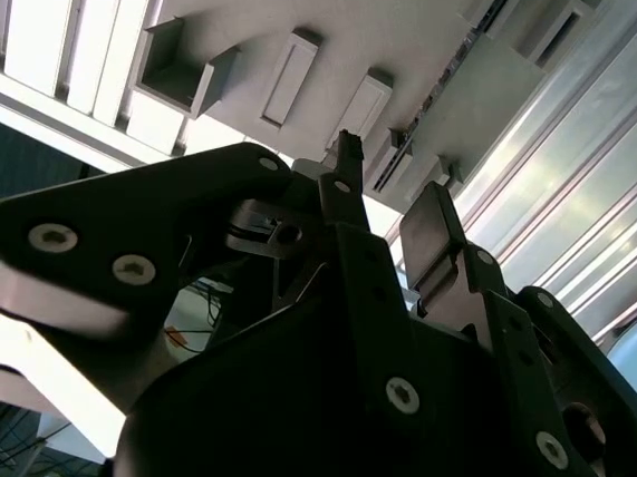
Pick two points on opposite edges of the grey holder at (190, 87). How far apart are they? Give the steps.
Physical size ≈ 4.9 cm
Opposite edges: (139, 45), (224, 88)
Size in the image = √((224 - 139)² + (88 - 45)²) = 95 px
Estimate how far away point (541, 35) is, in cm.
22.3
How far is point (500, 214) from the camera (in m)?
0.31
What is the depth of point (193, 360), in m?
0.07
